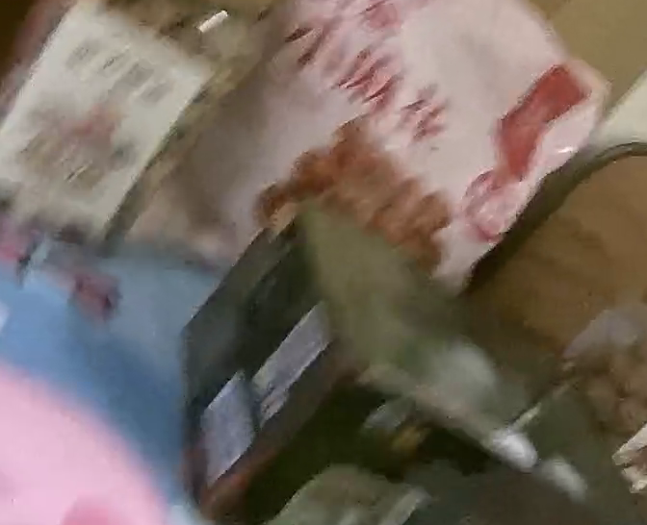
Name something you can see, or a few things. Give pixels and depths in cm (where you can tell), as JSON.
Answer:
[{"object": "labelled clear pack", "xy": [101, 104]}, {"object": "dark snack box", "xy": [313, 392], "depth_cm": 20.8}]

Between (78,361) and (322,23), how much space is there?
0.658ft

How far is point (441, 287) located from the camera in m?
0.340

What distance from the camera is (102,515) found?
0.201 m

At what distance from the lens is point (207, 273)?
14.62 inches

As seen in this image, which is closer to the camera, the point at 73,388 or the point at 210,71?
the point at 73,388

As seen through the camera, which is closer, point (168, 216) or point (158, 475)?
point (158, 475)

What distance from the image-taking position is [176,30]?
27.0 cm

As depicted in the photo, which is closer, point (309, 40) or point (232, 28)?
point (232, 28)

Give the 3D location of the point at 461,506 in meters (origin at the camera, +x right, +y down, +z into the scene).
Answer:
(0.050, 0.084, 0.239)

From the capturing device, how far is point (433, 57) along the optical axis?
36.4cm

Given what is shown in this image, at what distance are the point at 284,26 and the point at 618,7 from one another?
0.770ft

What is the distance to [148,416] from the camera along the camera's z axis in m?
0.253

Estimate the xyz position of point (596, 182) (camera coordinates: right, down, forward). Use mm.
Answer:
(198, -65, 495)

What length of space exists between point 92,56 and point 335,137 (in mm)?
135

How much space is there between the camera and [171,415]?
0.263 meters

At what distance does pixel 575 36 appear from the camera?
1.427 ft
